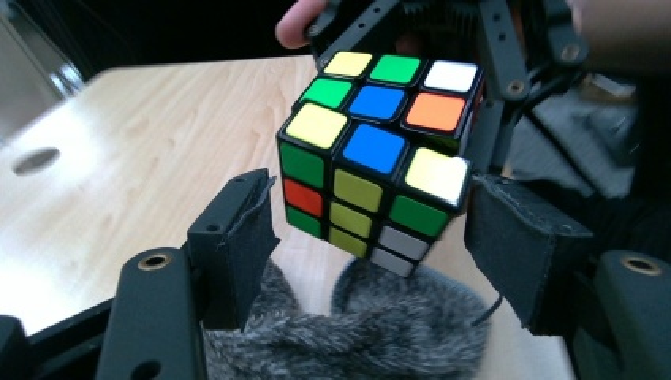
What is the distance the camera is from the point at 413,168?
0.341 ft

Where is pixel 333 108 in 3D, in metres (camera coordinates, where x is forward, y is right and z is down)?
(0.118, -0.001, -0.028)

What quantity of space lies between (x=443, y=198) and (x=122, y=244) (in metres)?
0.285

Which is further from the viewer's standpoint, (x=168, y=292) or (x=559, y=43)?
(x=559, y=43)

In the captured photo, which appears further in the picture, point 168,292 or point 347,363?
point 347,363

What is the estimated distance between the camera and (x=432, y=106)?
0.112 m

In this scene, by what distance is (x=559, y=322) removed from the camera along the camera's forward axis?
0.072m

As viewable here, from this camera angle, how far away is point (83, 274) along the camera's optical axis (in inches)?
10.58

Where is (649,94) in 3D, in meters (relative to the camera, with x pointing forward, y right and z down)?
(0.344, 0.317, -0.097)

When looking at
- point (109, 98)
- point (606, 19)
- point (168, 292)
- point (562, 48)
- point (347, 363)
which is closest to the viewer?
point (168, 292)

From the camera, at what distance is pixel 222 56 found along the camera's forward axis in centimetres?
129.4

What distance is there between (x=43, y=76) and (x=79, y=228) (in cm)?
174.0

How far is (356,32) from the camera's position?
15.9cm

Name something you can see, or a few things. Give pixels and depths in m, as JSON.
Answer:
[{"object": "cube", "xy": [380, 149], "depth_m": 0.108}, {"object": "furry cloth", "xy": [356, 333], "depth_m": 0.150}]

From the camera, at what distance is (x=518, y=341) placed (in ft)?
0.625

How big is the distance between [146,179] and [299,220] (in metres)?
0.276

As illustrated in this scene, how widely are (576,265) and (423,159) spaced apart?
5.0cm

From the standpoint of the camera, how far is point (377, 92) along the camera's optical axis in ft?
0.391
